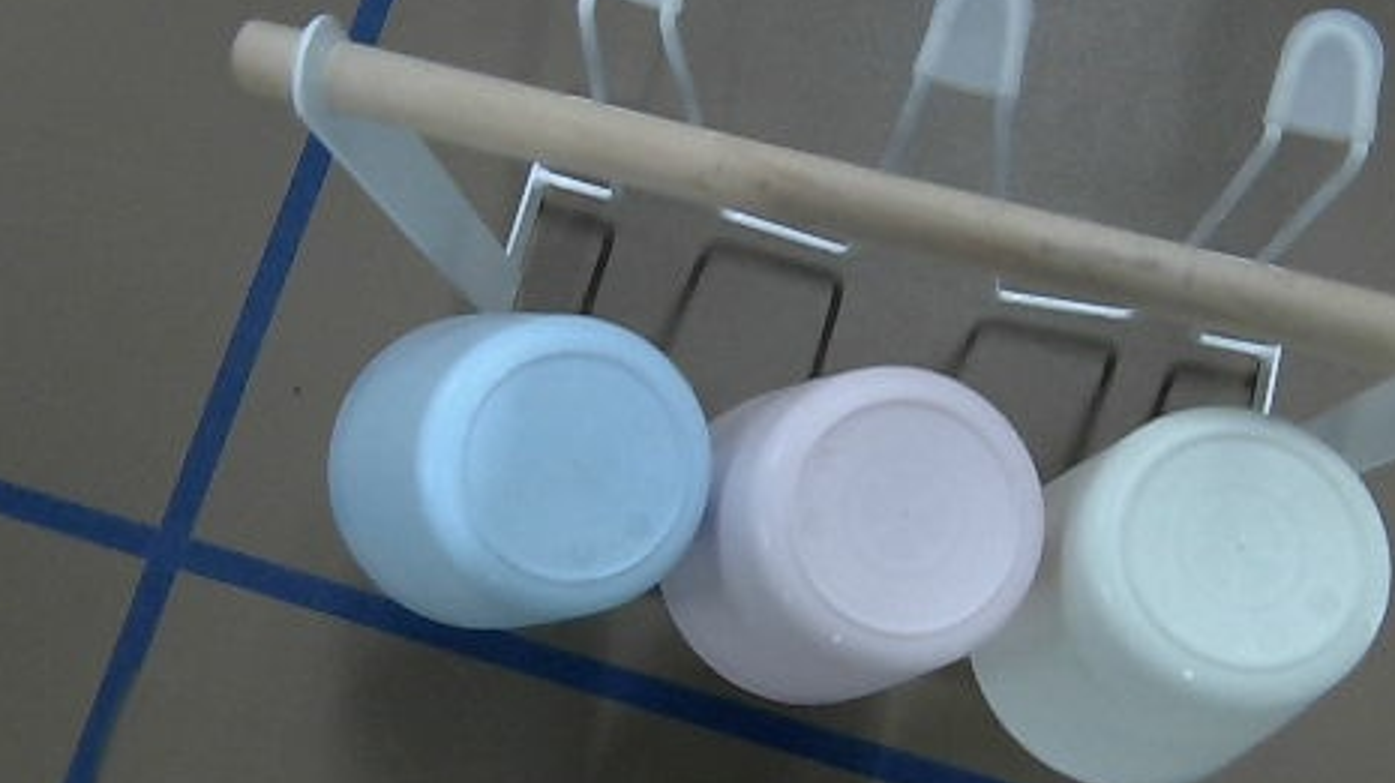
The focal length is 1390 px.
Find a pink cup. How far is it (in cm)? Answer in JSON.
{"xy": [865, 547], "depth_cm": 25.2}
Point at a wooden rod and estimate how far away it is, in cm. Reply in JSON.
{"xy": [1378, 331], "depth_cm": 24.1}
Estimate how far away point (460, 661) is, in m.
0.41
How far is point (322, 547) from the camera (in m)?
0.41
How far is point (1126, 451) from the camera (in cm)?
25.3
